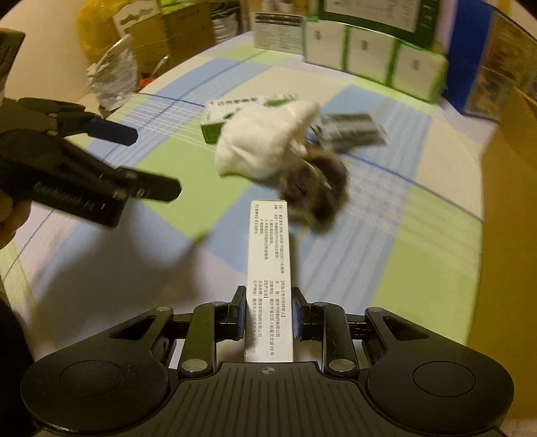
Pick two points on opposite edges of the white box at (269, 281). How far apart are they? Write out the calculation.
Real size ≈ 2.3 cm
Edge pixels: (247, 281), (291, 281)
Size in pixels = 291 - 247 = 44 px
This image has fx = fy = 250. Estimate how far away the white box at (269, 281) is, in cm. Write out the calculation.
Depth = focal length * real size / size in pixels = 250 * 2.3 / 44 = 13.1 cm
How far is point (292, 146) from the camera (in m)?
0.210
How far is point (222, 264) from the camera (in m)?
0.197
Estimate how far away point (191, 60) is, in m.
0.446
